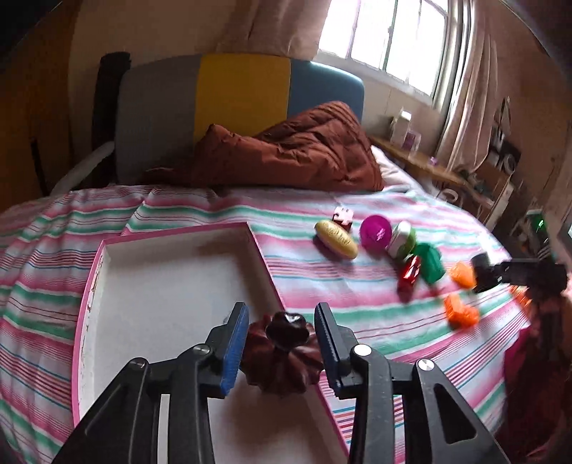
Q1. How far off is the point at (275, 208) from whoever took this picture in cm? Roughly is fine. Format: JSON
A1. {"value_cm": 35}

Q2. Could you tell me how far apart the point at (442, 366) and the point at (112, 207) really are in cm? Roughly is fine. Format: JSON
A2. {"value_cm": 53}

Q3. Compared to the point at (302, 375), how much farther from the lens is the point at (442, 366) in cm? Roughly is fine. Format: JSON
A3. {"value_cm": 6}

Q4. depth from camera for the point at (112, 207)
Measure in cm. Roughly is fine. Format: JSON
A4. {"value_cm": 29}

